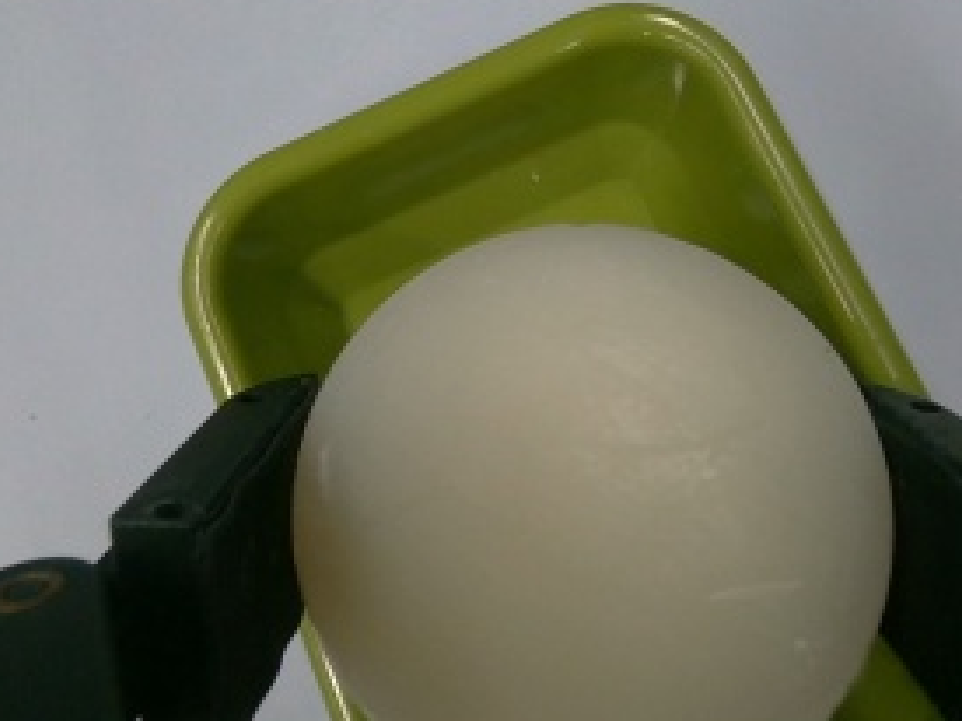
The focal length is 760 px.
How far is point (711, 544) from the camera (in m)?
0.070
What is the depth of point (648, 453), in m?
0.070
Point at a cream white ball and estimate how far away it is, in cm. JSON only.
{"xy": [596, 498], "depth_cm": 7.0}
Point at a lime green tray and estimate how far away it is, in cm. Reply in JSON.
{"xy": [606, 124], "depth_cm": 12.9}
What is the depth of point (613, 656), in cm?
7.0
